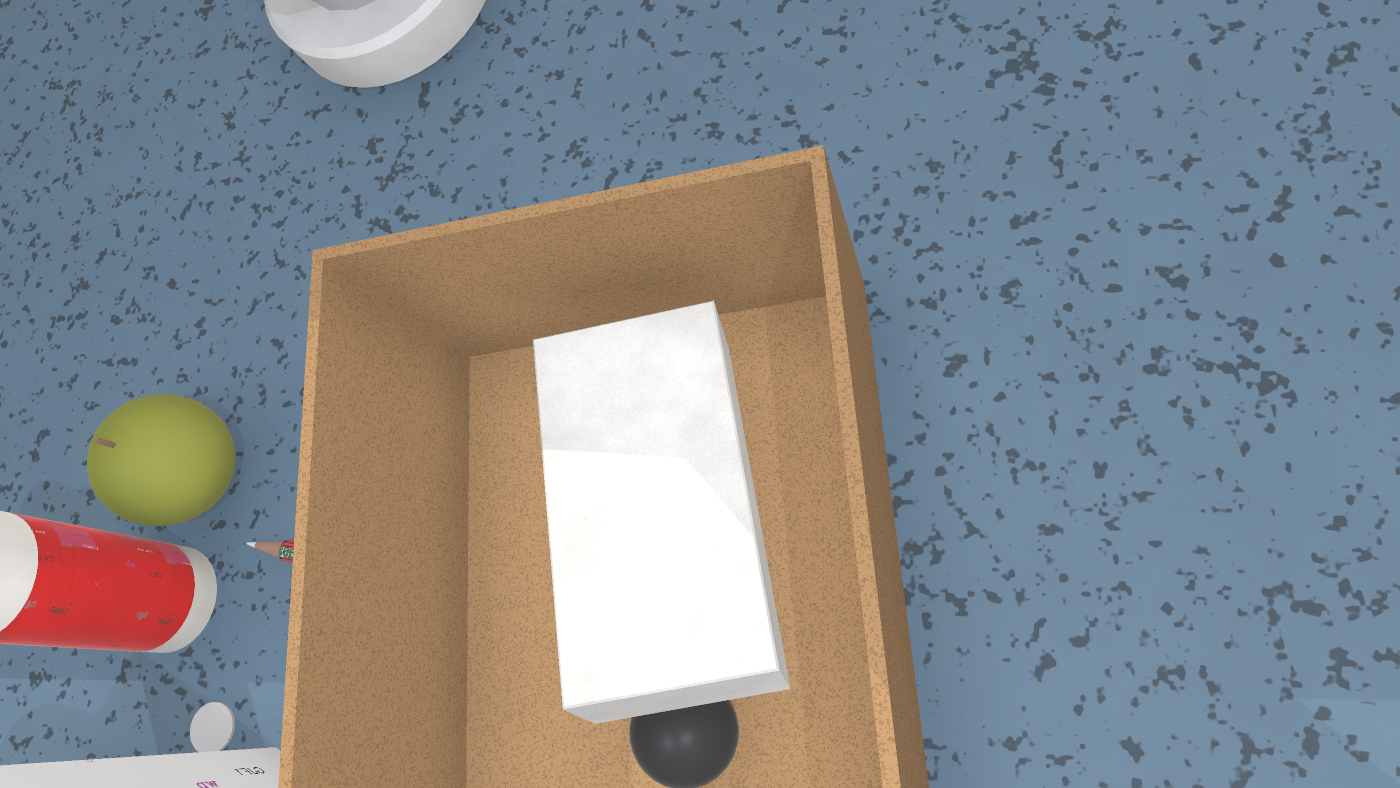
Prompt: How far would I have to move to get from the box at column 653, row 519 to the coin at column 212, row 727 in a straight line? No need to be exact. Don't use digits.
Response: Twenty-seven centimetres

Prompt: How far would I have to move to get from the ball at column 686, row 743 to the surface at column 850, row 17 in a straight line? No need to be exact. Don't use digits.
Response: Thirty-five centimetres

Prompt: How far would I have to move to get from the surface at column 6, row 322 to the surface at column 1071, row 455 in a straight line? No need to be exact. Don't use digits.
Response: Sixty centimetres

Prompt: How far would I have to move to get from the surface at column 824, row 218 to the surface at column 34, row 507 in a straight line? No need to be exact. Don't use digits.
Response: Forty-seven centimetres

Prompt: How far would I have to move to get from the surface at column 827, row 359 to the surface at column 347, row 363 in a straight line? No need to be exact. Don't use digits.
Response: Twenty centimetres

